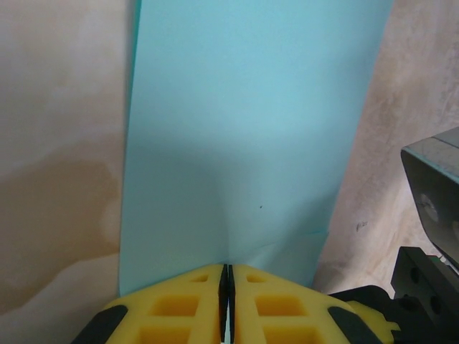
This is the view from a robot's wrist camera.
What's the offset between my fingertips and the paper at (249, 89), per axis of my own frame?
0.6 cm right, then 5.8 cm up, then 1.4 cm forward
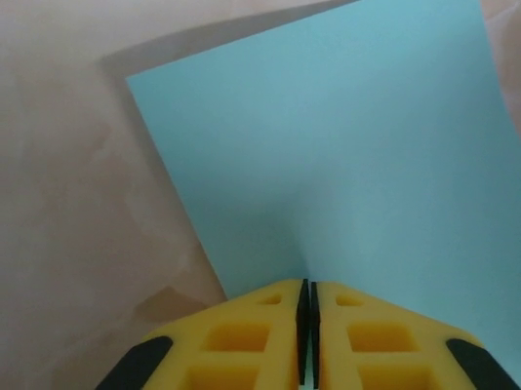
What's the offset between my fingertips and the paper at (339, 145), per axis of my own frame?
0.7 cm right, then 3.4 cm up, then 1.6 cm forward
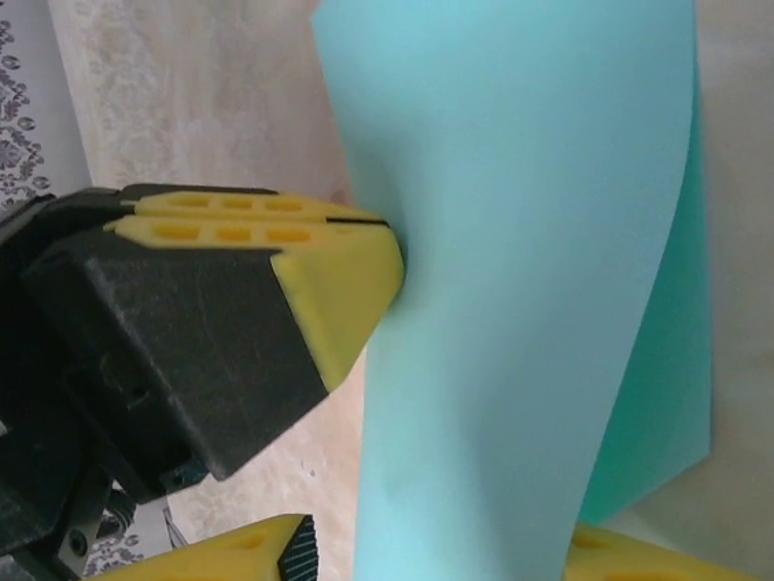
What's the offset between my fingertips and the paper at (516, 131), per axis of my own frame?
1.9 cm right, then 6.3 cm up, then 4.2 cm forward
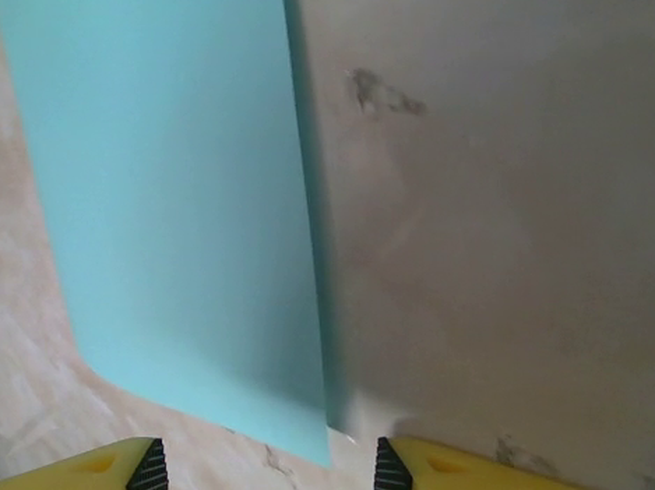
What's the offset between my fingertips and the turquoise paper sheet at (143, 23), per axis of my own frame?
2.4 cm left, then 6.7 cm up, then 4.2 cm forward
